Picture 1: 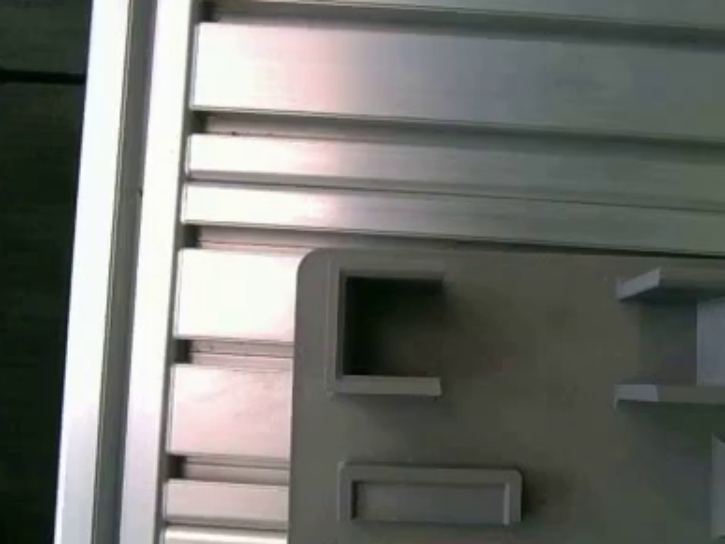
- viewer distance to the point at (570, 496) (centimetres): 23.8
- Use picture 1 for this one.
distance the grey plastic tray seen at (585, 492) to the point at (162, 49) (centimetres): 21.1
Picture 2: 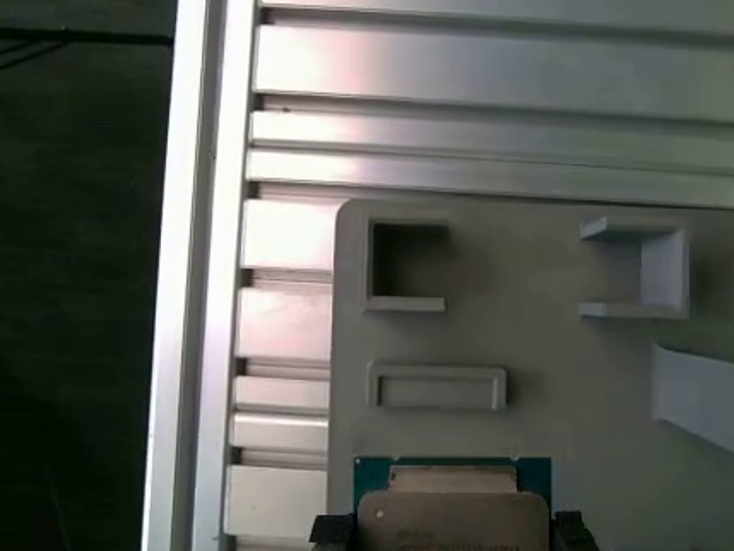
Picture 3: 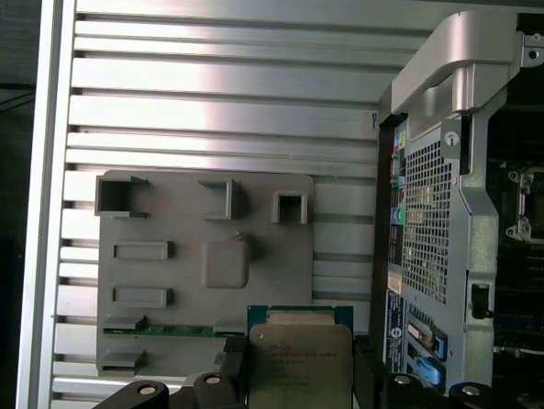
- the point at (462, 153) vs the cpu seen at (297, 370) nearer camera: cpu seen at (297, 370)
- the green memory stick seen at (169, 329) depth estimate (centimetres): 35.6
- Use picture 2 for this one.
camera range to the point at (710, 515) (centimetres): 28.7
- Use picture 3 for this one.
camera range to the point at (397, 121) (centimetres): 33.9
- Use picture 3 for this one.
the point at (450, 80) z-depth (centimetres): 22.9
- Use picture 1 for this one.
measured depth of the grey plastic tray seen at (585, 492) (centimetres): 23.8
